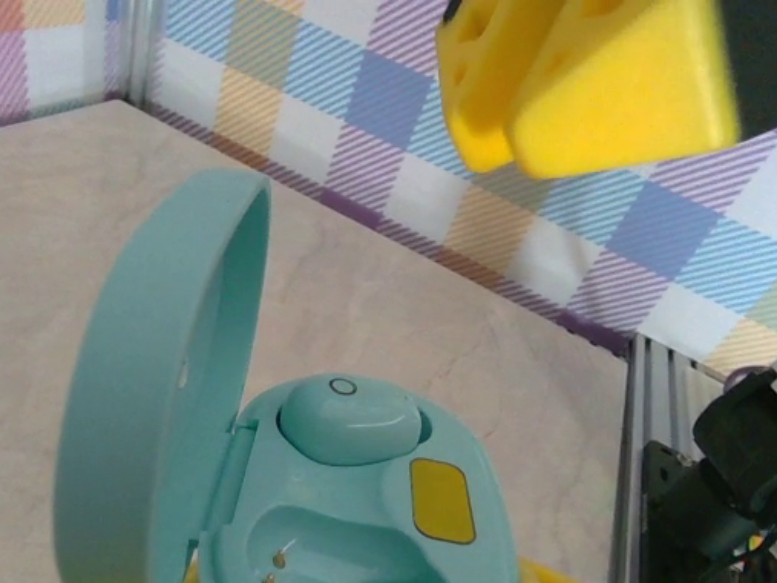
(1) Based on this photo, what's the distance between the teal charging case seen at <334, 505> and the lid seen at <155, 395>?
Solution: about 3.3 cm
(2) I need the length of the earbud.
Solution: about 2.1 cm
